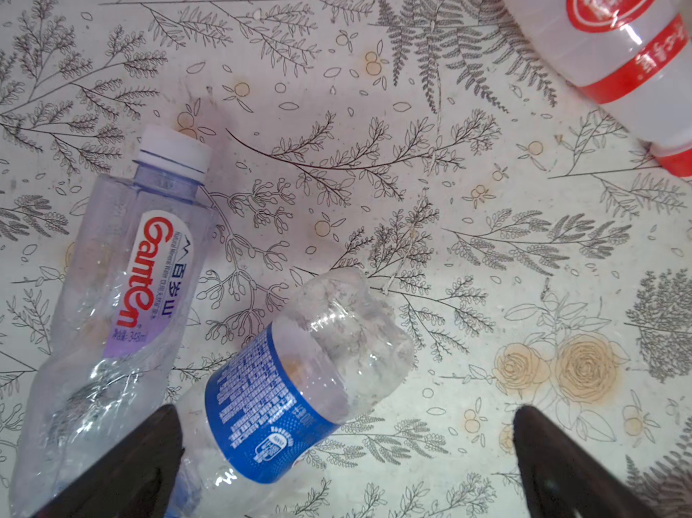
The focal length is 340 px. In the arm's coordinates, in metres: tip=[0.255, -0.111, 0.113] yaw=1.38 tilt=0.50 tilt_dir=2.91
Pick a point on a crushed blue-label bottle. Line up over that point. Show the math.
Crushed blue-label bottle: at (277, 400)
Spot straight below the gripper: (342, 327)
Gap right in the image ≈ -0.028 m
Gap up in the image ≈ -0.015 m
Image right, in the arm's axes = (cos(yaw), sin(yaw)) = (cos(1.38), sin(1.38)) = (0.190, 0.982)
Image up, in the arm's axes = (-sin(yaw), cos(yaw)) = (-0.982, 0.190)
Move = gap right × image right + gap up × image up = -0.028 × (0.190, 0.982) + (-0.015) × (-0.982, 0.190) = (0.009, -0.030) m
New position = tip + move = (0.255, -0.111) + (0.009, -0.030) = (0.264, -0.141) m
Length of the move = √(0.009² + (-0.030)²) = 0.031 m
Lined up before moving (within 0.02 m)? 0.031 ≥ 0.02, so no
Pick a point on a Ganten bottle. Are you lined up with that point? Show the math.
Ganten bottle: at (128, 279)
Spot straight below the gripper: (342, 327)
Gap right in the image ≈ -0.094 m
Gap up in the image ≈ 0.033 m
Image right, in the arm's axes = (cos(yaw), sin(yaw)) = (cos(1.38), sin(1.38)) = (0.190, 0.982)
Image up, in the arm's axes = (-sin(yaw), cos(yaw)) = (-0.982, 0.190)
Move = gap right × image right + gap up × image up = -0.094 × (0.190, 0.982) + 0.033 × (-0.982, 0.190) = (-0.050, -0.086) m
New position = tip + move = (0.255, -0.111) + (-0.050, -0.086) = (0.205, -0.197) m
Length of the move = √((-0.050)² + (-0.086)²) = 0.099 m
Lined up (within 0.02 m)? 0.099 ≥ 0.02, so no
